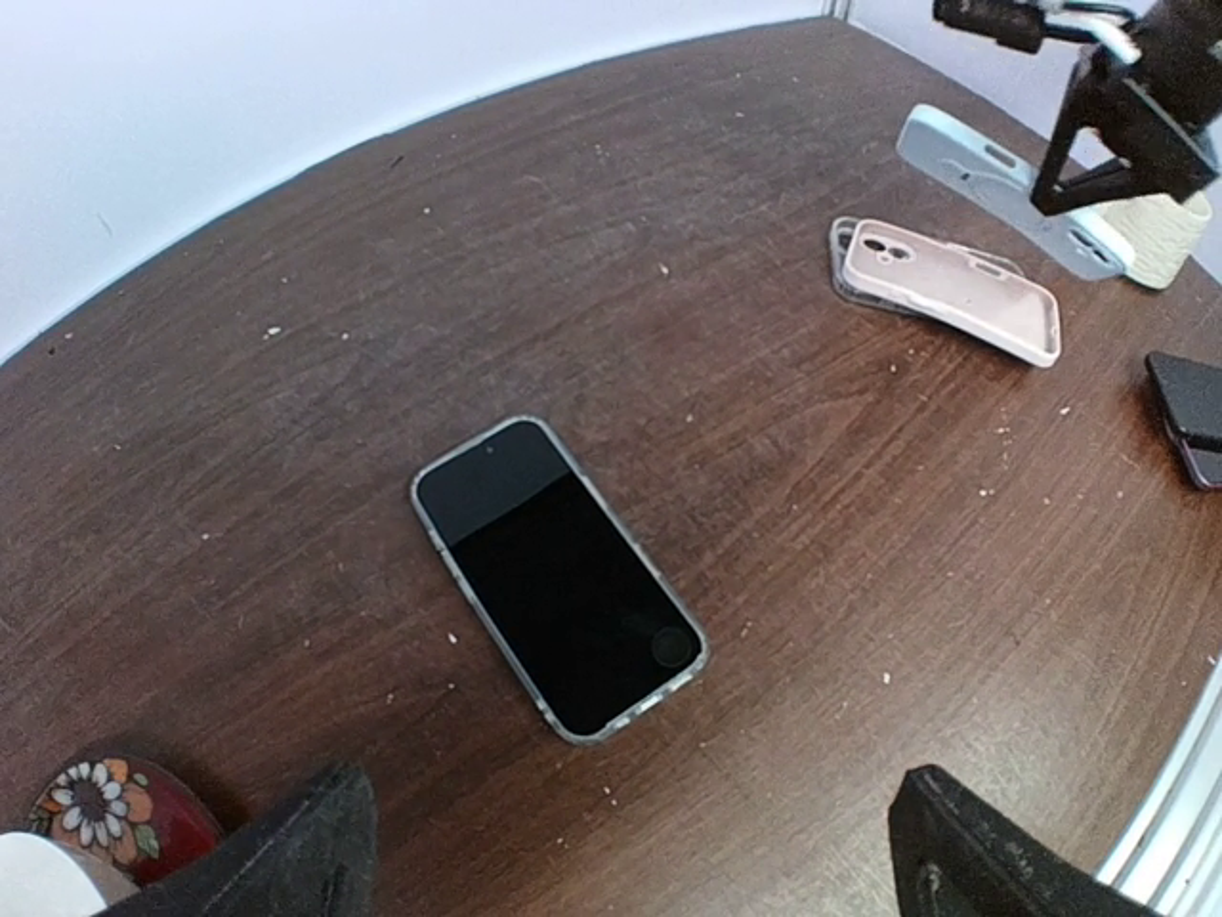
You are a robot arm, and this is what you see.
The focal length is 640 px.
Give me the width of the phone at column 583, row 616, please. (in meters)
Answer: It measures about 0.075 meters.
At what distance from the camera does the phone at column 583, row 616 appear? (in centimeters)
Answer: I'd estimate 27.0 centimeters.
